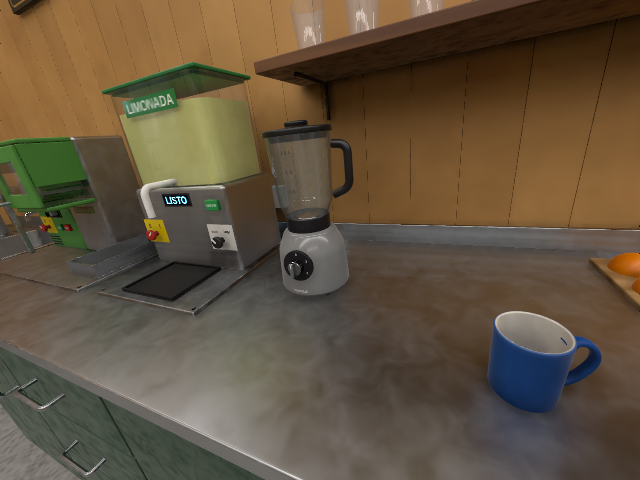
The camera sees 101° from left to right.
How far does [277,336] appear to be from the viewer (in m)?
0.507

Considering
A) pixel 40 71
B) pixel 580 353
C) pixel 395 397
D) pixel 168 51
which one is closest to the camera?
pixel 395 397

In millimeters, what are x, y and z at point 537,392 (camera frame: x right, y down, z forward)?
(254, 178, 310)

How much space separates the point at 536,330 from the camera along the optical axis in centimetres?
35.3

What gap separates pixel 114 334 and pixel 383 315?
22.55 inches

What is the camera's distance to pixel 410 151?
2.505 ft

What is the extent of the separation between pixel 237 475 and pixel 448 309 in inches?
17.87

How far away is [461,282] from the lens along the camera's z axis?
23.90 inches

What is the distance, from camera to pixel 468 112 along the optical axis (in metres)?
0.674

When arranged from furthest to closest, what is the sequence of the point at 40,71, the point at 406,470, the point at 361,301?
the point at 40,71, the point at 361,301, the point at 406,470

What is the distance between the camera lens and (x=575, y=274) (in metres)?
0.586

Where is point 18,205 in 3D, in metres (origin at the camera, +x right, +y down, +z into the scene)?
(-0.992, -0.114, 0.874)

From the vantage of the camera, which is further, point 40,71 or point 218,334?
point 40,71

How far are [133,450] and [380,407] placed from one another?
23.10 inches

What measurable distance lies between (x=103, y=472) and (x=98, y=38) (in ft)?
5.065

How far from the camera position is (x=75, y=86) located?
1211 millimetres

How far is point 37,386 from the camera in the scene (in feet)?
2.376

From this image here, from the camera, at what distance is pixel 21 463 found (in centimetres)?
122.9

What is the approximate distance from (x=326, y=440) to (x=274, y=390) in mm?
108

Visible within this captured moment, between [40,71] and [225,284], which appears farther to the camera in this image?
[40,71]

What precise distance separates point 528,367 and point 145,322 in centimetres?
70.0

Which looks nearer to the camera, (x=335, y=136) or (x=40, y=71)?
(x=335, y=136)

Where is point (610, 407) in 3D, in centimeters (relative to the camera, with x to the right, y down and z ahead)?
(35.2, 20.3, 32.2)
